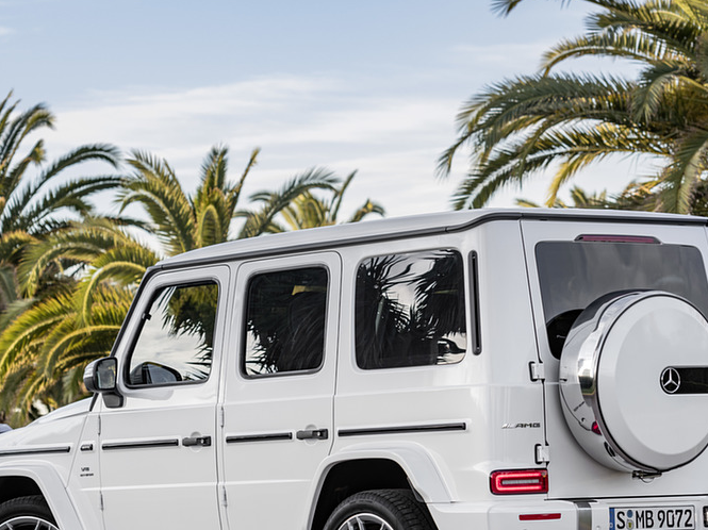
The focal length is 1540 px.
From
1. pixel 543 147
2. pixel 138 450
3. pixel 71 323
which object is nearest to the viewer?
pixel 138 450

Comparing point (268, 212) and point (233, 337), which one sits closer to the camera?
point (233, 337)

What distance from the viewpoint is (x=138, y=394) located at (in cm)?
892

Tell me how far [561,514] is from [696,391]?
925 mm

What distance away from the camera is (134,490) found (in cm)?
878

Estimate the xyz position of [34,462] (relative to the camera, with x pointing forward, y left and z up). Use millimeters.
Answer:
(9376, 1935, -1197)

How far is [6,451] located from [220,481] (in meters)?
1.86

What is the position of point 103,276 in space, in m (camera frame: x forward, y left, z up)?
(24.61, 3.97, -0.18)

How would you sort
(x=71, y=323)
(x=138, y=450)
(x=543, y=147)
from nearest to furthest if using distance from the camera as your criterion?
1. (x=138, y=450)
2. (x=543, y=147)
3. (x=71, y=323)

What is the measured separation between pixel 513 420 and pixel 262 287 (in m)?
1.91

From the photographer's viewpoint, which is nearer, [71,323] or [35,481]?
[35,481]

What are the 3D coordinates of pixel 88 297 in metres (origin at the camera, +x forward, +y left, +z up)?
(24.63, 4.21, -0.52)

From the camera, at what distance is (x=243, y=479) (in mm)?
8244

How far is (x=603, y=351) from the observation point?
23.5 ft

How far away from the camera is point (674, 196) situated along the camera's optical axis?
19.2 m

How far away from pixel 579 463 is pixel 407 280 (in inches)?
50.5

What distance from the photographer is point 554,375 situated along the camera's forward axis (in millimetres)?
7397

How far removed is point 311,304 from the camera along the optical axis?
829 centimetres

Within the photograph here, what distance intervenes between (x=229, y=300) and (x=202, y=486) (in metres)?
1.05

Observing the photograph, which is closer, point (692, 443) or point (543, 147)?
point (692, 443)

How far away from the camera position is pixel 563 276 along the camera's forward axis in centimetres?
768

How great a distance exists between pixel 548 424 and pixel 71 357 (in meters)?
20.5

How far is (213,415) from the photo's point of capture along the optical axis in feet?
27.7
